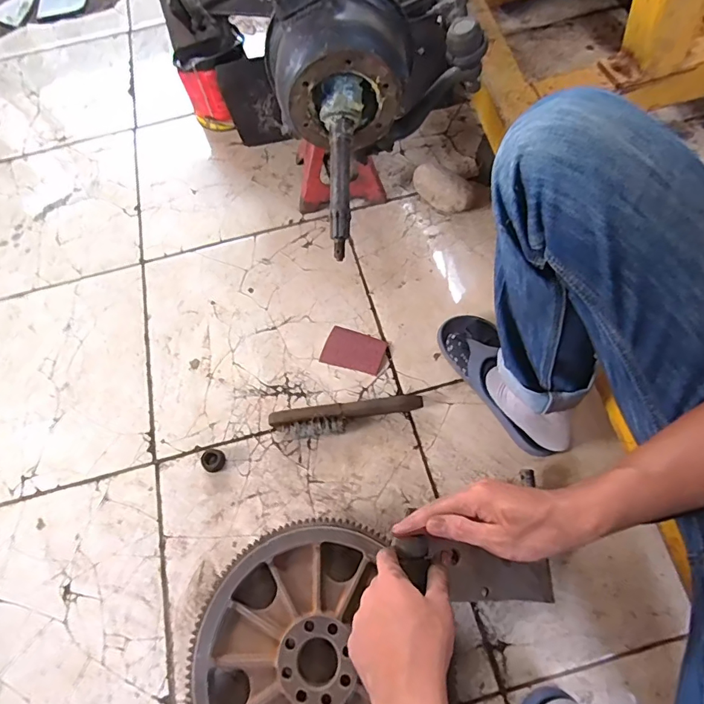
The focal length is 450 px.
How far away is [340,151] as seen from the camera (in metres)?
0.594

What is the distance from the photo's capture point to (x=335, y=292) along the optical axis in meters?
0.821

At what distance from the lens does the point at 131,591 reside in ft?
2.083

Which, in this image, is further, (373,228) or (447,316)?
(373,228)

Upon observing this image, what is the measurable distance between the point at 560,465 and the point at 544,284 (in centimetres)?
35.7

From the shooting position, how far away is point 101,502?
686 mm

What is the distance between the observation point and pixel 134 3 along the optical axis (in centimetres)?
125.8

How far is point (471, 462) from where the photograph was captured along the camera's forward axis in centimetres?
67.8

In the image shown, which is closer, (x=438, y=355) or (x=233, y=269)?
(x=438, y=355)

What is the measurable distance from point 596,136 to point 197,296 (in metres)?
0.695

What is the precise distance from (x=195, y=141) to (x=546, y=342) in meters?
0.905

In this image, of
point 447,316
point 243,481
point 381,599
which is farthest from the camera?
point 447,316

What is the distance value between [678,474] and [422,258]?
58.2 cm

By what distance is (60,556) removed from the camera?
66.0cm

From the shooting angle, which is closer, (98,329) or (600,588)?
(600,588)

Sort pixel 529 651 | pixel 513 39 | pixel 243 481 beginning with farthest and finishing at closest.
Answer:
pixel 513 39
pixel 243 481
pixel 529 651

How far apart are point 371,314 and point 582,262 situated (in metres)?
0.463

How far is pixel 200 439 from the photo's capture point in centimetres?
72.3

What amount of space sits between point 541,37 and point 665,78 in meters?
0.441

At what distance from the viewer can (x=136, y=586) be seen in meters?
0.637

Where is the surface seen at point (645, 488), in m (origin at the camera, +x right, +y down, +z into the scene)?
(0.223, 0.104, 0.345)

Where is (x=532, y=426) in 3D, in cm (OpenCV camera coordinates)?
(24.5, 10.1, 61.5)

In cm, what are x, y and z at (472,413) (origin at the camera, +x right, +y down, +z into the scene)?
(19.0, 9.6, 71.2)
